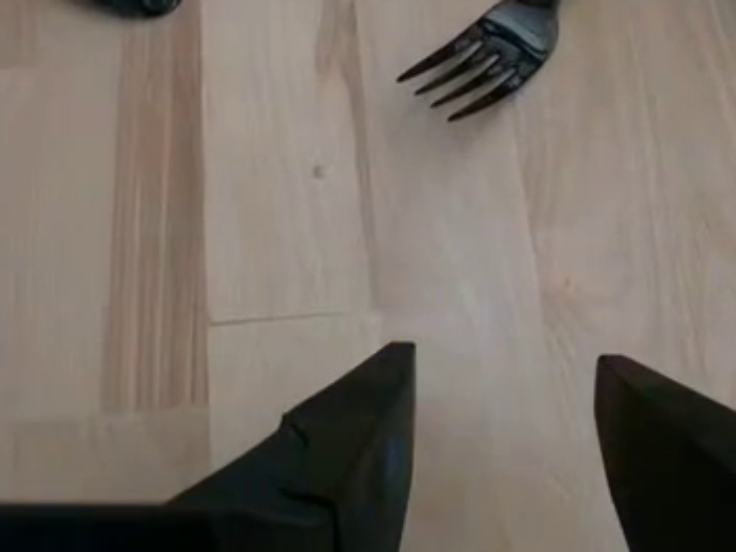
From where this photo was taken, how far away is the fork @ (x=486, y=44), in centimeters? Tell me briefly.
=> The distance from the camera to the fork @ (x=486, y=44) is 20.3 centimeters.
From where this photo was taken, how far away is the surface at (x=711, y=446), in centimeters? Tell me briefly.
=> The distance from the camera to the surface at (x=711, y=446) is 6.7 centimeters.
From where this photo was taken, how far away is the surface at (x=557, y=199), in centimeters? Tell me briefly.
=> The distance from the camera to the surface at (x=557, y=199) is 20.1 centimeters.
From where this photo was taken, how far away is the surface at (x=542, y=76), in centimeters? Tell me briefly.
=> The distance from the camera to the surface at (x=542, y=76) is 21.0 centimeters.
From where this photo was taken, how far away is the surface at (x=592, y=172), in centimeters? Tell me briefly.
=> The distance from the camera to the surface at (x=592, y=172) is 20.4 centimeters.
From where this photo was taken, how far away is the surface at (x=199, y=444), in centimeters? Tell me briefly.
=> The distance from the camera to the surface at (x=199, y=444) is 18.2 centimeters.
